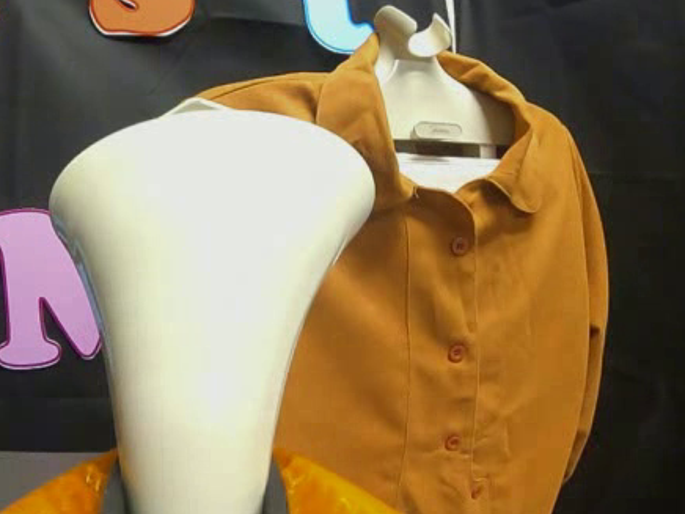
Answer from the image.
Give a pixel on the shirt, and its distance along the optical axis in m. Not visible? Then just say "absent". [468, 304], 0.43 m
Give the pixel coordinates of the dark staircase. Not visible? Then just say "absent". absent
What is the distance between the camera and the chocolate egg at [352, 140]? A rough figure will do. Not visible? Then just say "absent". absent
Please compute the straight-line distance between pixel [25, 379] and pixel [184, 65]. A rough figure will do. 0.72 m.
